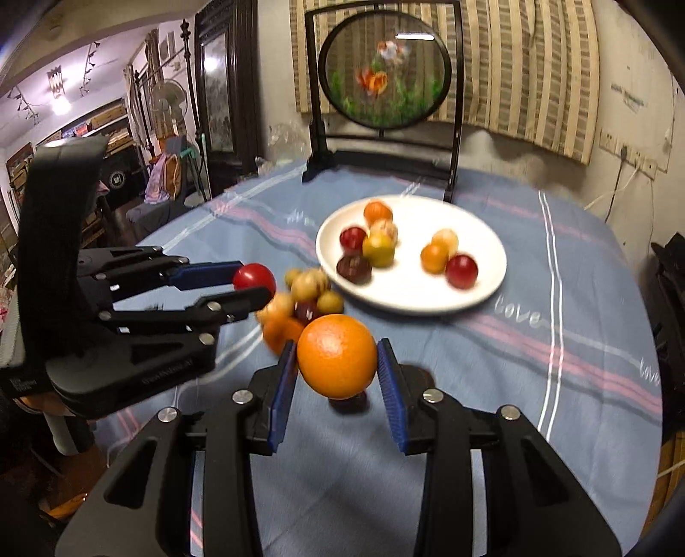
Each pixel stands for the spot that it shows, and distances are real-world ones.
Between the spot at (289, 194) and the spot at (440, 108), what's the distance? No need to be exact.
744 millimeters.
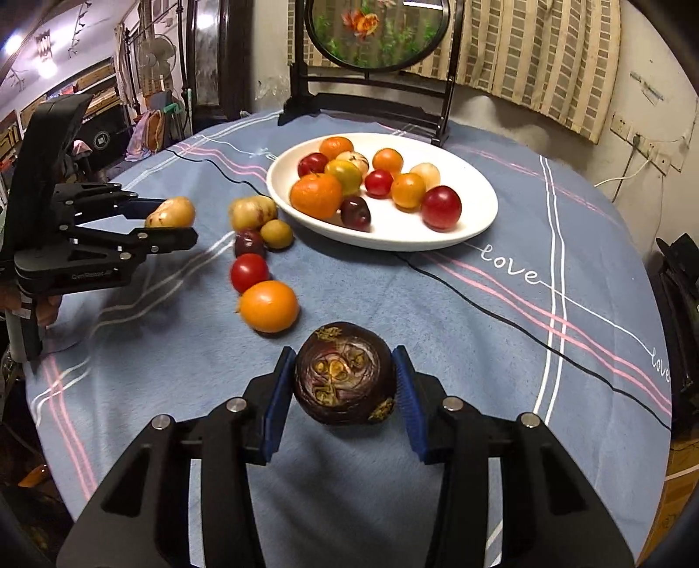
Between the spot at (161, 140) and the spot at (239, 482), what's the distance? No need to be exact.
2139 millimeters.
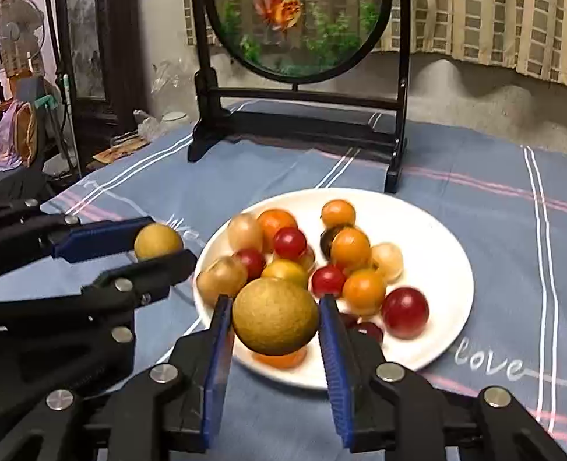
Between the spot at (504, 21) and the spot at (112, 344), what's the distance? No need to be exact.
1090 millimeters.
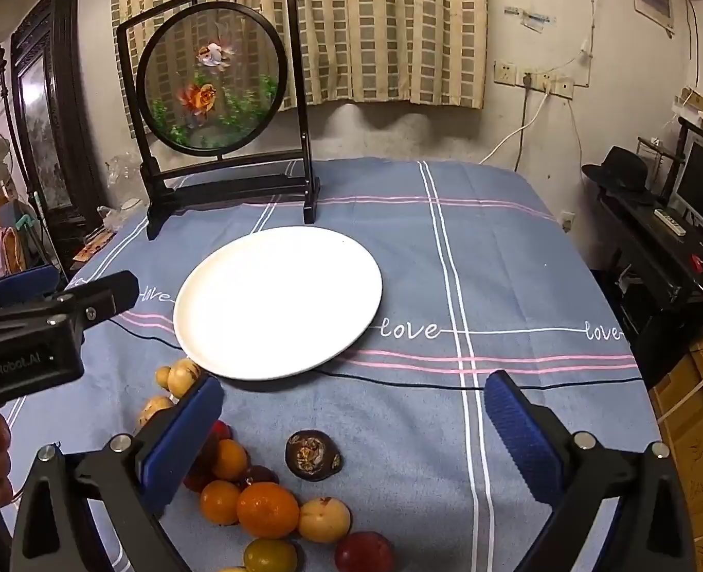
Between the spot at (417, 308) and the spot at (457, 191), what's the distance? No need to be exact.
303 millimeters.
